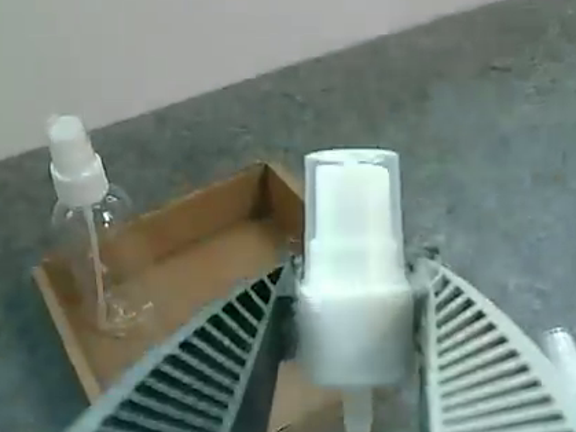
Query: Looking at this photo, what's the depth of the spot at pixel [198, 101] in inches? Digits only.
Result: 20.0
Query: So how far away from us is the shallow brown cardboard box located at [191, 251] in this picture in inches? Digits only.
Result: 15.7
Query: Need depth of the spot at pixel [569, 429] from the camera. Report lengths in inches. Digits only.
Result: 3.2
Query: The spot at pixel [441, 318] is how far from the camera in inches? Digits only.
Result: 4.3
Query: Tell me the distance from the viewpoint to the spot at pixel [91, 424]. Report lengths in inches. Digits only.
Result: 3.5
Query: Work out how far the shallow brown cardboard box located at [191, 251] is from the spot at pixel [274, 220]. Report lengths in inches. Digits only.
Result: 2.3
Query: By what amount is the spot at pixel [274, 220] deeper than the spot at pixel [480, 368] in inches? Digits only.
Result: 12.6
